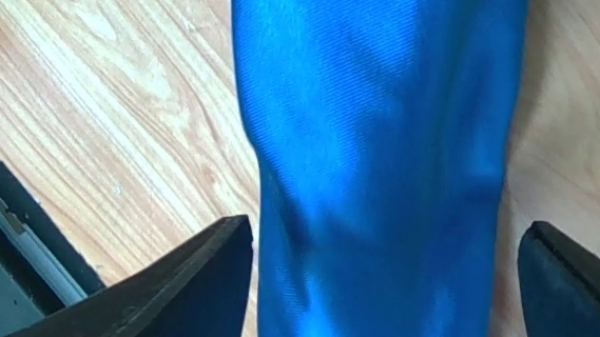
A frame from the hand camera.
> Estimate depth: the spot at (134, 39). Round it.
22 centimeters
> How much extra distance from the camera does the spot at (223, 193) have compared with the spot at (398, 286)? Round it.
7 centimeters
> What's the 3D distance the spot at (546, 276) to the napkin at (384, 94)? Round it.
5 centimeters
> Which is closer to where the photo was taken from, the napkin at (384, 94) or the spot at (559, 214)?
the napkin at (384, 94)
> What distance separates the spot at (509, 27) from the spot at (559, 214)? Round it.
5 centimeters
> Tell me how far into the scene the spot at (546, 276) sits, measured from the camera. Round it.
12 centimeters
> Estimate the distance from the camera to the spot at (455, 180). Round it.
15 centimeters
